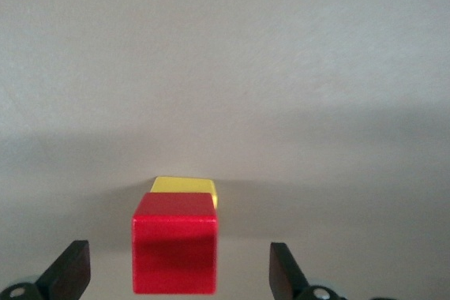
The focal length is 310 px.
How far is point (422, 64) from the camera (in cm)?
26.8
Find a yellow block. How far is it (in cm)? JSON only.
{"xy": [164, 183], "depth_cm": 25.8}
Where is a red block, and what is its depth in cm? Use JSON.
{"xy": [175, 225], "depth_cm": 18.1}
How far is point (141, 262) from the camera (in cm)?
18.3
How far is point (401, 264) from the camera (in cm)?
29.3
